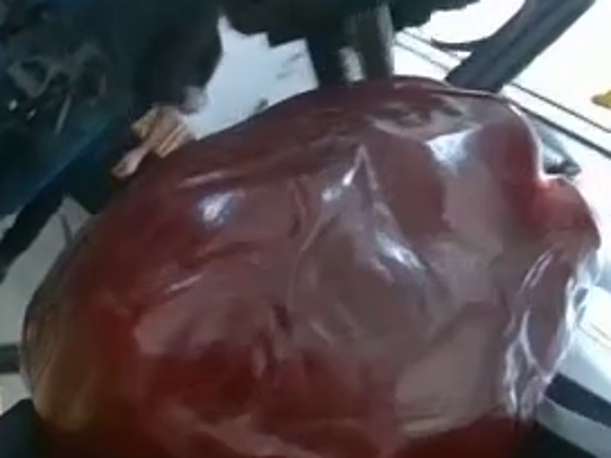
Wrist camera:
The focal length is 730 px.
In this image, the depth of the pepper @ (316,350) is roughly eighty-three millimetres.
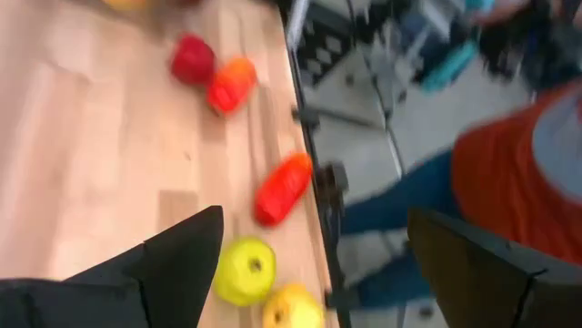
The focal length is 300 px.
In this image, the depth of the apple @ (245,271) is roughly three hundred two millimetres.
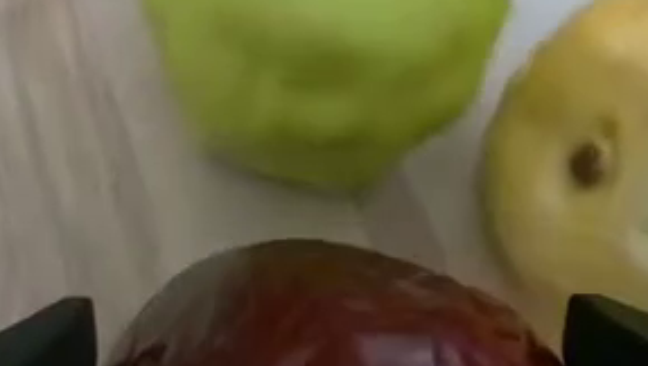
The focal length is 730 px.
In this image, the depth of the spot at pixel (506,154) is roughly one hundred forty-one millimetres.
